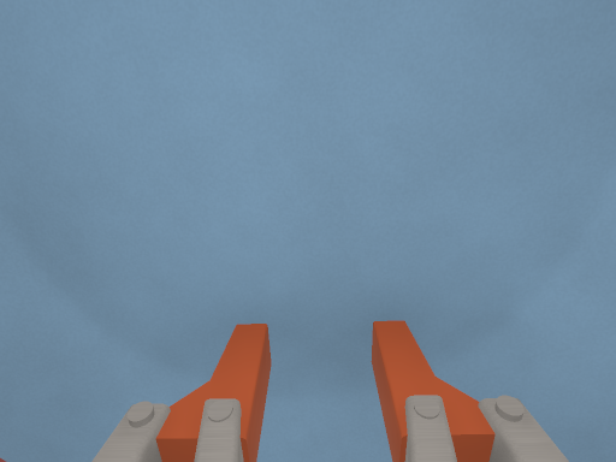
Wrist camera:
Prompt: From the camera, how far is the plate at (304, 211)? Tell me briefly.
Response: Depth: 9.1 cm.

Prompt: In three-dimensional space, how far apart are the plate at (304, 211) and pixel (86, 7)? Tell me briefly.
Response: I get 6.5 cm.

Prompt: Check the photo: how much farther is pixel (128, 294) than pixel (177, 92)? Tell me briefly.
Response: Pixel (128, 294) is 2.1 cm farther back.

Prompt: What depth does the camera see pixel (0, 229) at? Tell me briefly.
Response: 9.6 cm from the camera.

Prompt: What depth would a depth sensor at the camera report for pixel (545, 46)? Tell me briefly.
Response: Pixel (545, 46) sits about 7.6 cm away.

